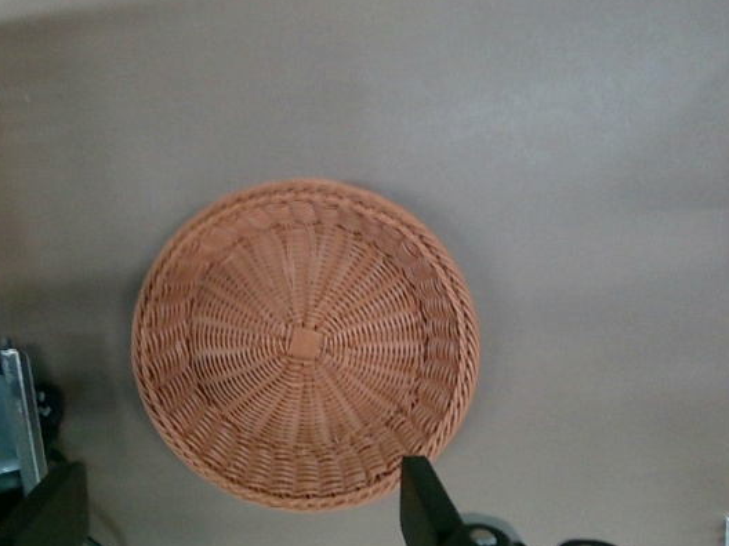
What's the minimum gripper opening that fits around the basket at pixel (307, 326), in metres?
Answer: roughly 0.289m
depth of the basket at pixel (307, 326)
(Unit: metres)
Answer: I'd estimate 0.490m.
